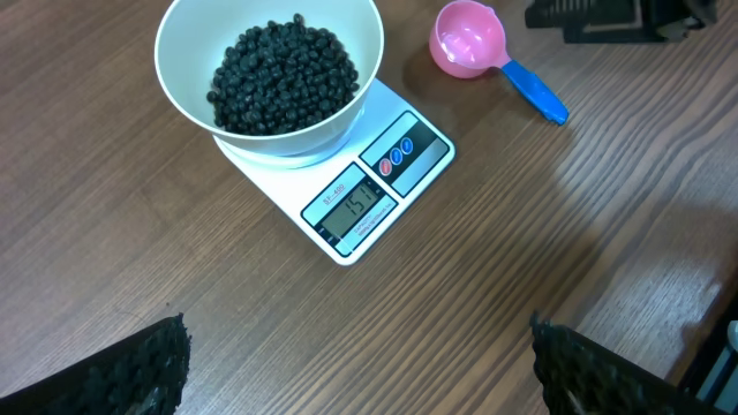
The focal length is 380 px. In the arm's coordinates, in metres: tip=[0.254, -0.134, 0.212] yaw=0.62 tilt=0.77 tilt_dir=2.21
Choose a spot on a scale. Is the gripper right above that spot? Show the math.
Scale: at (369, 190)
Where the gripper would land: (372, 333)
Error right in the picture: about -0.003 m
Error up in the picture: about 0.119 m
Picture right, in the arm's axes = (cos(yaw), sin(yaw)) = (cos(0.62), sin(0.62)) = (0.814, 0.581)
Picture up, in the arm's axes = (-sin(yaw), cos(yaw)) = (-0.581, 0.814)
Move = error right * picture right + error up * picture up = -0.003 * (0.814, 0.581) + 0.119 * (-0.581, 0.814) = (-0.072, 0.095) m
Goal = tip + move = (0.254, -0.134) + (-0.072, 0.095) = (0.182, -0.039) m
Distance to move = sqrt((-0.072)^2 + 0.095^2) = 0.119 m
Lined up (within 0.02 m)? 0.119 >= 0.02, so no
